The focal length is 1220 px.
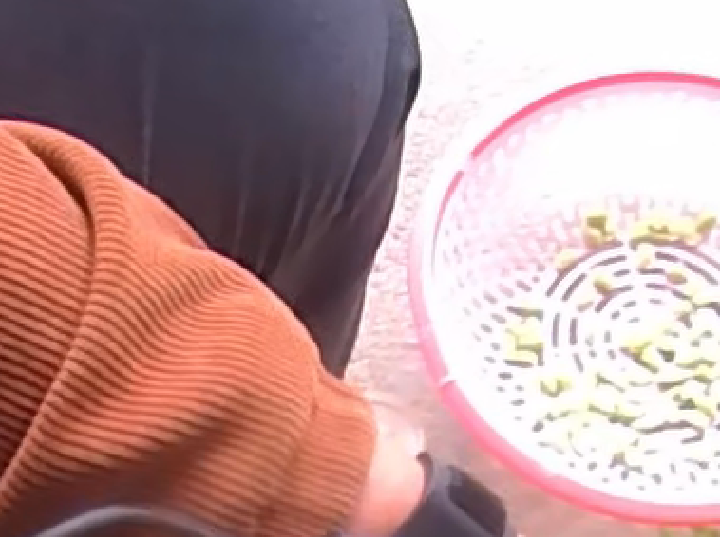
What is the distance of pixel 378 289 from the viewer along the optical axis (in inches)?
30.58

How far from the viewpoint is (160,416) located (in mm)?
309

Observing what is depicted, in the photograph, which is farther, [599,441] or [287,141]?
[599,441]

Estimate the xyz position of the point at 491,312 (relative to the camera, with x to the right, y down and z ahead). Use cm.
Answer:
(8.1, 2.7, 74.9)

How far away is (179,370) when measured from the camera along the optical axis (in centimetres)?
31.7

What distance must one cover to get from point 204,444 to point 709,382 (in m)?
0.476

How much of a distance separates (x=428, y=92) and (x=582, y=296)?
194 mm

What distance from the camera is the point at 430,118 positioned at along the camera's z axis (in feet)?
2.762

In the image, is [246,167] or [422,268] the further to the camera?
[422,268]

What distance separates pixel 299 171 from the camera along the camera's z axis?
396 mm

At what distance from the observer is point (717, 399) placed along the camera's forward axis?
0.710 metres

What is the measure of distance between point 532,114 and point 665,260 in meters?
0.129

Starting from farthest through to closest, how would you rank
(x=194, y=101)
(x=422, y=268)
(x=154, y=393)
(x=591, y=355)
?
(x=591, y=355) > (x=422, y=268) > (x=194, y=101) > (x=154, y=393)

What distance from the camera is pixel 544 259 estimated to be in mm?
767

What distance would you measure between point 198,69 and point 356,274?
0.105m

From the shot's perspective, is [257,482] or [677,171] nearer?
[257,482]

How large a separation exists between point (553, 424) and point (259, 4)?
1.303ft

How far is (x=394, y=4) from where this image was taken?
0.429m

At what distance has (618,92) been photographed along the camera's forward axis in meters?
0.734

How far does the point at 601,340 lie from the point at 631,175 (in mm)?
108

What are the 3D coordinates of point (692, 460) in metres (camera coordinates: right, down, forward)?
(0.192, 0.111, 0.693)

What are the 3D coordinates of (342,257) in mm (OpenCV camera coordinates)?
(-6, -4, 433)

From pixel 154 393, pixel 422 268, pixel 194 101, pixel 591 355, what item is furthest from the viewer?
pixel 591 355
